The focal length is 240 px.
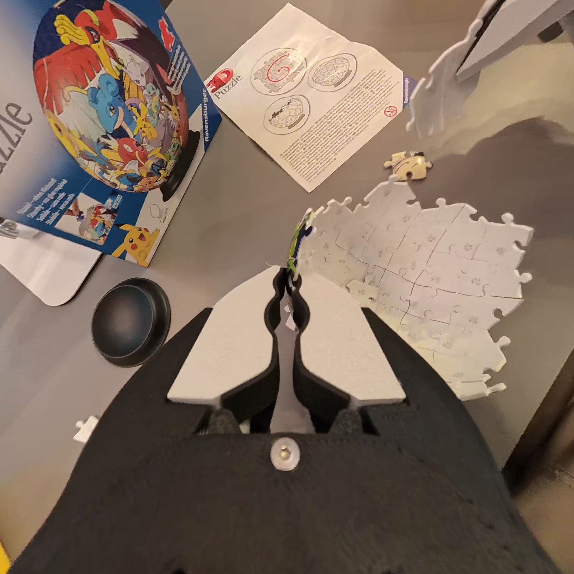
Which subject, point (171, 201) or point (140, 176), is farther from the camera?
point (171, 201)

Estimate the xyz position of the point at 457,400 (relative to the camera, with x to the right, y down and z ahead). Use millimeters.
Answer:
(45, 30, 63)

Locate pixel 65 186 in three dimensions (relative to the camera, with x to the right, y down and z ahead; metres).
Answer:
(-0.155, -0.070, 0.169)

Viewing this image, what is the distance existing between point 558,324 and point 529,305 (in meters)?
0.021

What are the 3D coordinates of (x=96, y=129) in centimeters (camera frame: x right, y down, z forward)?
(-13.7, -11.3, 17.3)

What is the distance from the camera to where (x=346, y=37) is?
0.261m

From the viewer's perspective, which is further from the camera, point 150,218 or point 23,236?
point 23,236

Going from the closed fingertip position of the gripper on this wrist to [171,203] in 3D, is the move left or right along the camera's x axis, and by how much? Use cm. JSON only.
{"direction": "left", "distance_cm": 12.3}

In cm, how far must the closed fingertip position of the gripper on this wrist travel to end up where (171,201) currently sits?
18.4

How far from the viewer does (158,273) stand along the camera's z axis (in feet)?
0.834

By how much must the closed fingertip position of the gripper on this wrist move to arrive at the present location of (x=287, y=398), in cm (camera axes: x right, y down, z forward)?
(0.0, 10.4, 5.9)

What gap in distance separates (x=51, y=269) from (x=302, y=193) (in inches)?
11.90

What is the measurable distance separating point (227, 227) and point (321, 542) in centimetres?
24.1

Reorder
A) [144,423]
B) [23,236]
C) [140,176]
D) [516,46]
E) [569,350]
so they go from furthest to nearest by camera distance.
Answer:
[23,236], [140,176], [569,350], [516,46], [144,423]

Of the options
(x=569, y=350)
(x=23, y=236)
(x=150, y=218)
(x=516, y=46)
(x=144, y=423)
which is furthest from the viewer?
(x=23, y=236)

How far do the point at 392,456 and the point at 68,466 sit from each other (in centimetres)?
32.7

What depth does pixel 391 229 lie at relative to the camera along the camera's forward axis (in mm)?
168

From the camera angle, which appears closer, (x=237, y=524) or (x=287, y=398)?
(x=237, y=524)

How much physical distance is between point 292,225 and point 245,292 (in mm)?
144

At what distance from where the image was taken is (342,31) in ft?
0.865

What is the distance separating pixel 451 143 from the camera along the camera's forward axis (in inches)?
8.44

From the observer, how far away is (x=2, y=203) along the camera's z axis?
14.4cm

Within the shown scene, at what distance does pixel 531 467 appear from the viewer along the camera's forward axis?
7.32 inches

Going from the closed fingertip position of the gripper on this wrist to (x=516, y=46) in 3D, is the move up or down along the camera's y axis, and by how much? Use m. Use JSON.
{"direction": "up", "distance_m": 0.109}

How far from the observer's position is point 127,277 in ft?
0.858

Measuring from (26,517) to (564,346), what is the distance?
48.4 centimetres

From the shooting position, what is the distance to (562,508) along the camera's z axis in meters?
0.164
